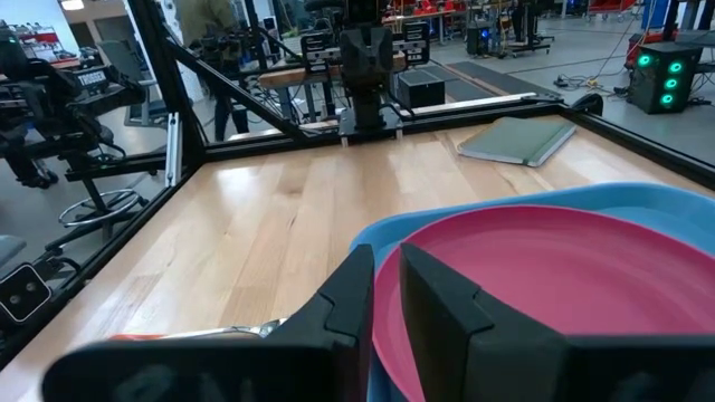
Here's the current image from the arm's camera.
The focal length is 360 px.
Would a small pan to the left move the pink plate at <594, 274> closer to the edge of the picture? yes
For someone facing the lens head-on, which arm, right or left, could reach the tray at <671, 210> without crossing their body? left
